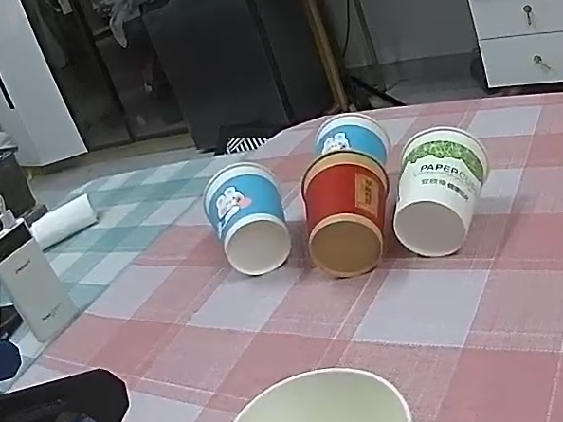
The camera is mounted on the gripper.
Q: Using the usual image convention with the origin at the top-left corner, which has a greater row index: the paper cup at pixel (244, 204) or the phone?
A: the phone
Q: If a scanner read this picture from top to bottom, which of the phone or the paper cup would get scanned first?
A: the paper cup
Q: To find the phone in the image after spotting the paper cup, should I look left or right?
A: left
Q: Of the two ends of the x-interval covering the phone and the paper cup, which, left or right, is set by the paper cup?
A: right
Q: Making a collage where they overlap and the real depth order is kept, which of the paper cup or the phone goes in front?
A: the paper cup
